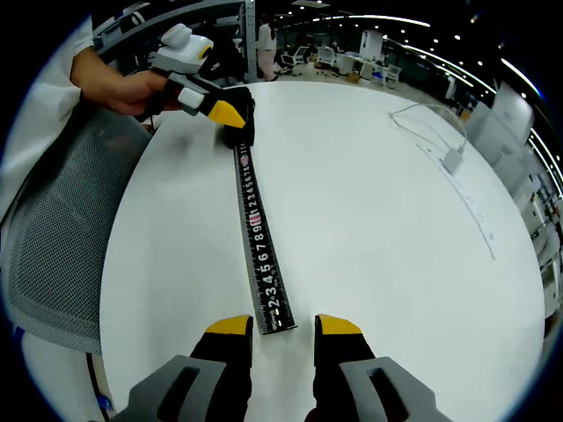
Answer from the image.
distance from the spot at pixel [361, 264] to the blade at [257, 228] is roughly 10.6cm
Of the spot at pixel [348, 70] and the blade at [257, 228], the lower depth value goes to the blade at [257, 228].
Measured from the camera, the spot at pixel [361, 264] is 16.5cm away.
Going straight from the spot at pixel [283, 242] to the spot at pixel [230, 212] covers 6.5cm.
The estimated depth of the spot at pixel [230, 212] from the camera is 19.0cm.
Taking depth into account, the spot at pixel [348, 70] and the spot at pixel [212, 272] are 457.5cm apart.
